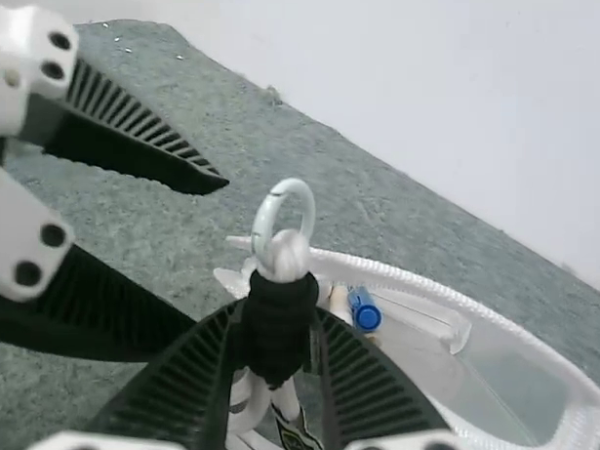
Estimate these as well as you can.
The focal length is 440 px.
From the camera's point of view, how much farther is pixel [559, 19] than pixel [134, 110]? Report lengths in inches. Number only. 8.8
Give me the difference in range between pixel [251, 111] and pixel [461, 142], the first being farther. Report lengths in inches. Number only. 3.0
From this vantage point, how far off is pixel [3, 186]? Report lengths in inches. Number only. 3.8
What is the distance between the camera and pixel [266, 59]? Report lengths in inches. Number only. 22.4
Now find how far pixel [266, 59] is from pixel [134, 110]. Report lengths in inches. Number only. 17.9
Tell me how far into the scene pixel [330, 77] sits, measured from the camera. Report lengths in inches. Number only. 20.8
Estimate, in the real 3D scene, the distance from pixel [559, 19] to pixel [251, 111]. Report lengths in inches. Number only. 13.1
